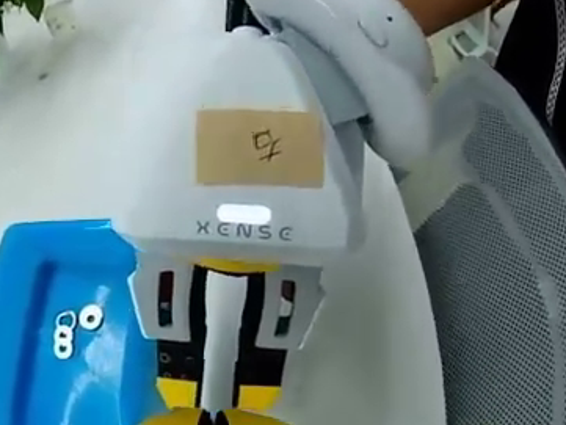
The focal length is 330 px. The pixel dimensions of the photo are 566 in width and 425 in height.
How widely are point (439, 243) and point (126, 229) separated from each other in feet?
1.219

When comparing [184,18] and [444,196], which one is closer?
[444,196]

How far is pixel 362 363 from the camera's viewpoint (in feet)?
0.735

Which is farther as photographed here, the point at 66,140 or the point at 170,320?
the point at 66,140

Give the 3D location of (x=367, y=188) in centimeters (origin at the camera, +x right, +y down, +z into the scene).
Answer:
(8.6, -2.5, 33.0)

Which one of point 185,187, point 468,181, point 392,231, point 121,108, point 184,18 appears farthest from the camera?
point 184,18

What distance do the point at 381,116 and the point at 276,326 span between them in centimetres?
10.7

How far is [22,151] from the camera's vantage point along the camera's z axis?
0.303m

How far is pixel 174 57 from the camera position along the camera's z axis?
0.066m

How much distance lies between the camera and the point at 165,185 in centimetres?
6.2

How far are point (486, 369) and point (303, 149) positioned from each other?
0.302m

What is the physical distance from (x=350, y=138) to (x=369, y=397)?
0.646ft

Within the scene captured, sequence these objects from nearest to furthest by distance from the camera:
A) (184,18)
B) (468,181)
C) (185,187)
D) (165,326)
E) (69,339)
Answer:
(185,187) < (165,326) < (69,339) < (468,181) < (184,18)

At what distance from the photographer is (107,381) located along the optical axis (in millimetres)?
181

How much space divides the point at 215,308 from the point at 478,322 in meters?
0.249

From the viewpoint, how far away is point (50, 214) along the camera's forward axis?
0.257 metres

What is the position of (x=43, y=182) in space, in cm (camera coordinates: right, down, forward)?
(-24.5, -4.0, 27.9)

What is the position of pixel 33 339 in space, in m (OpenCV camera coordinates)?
(-0.185, 0.093, 0.184)

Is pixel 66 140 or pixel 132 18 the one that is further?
pixel 132 18

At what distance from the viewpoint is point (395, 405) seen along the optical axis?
0.207 metres

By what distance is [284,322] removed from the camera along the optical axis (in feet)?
0.475

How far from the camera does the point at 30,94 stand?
378 millimetres

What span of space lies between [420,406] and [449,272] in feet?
0.533
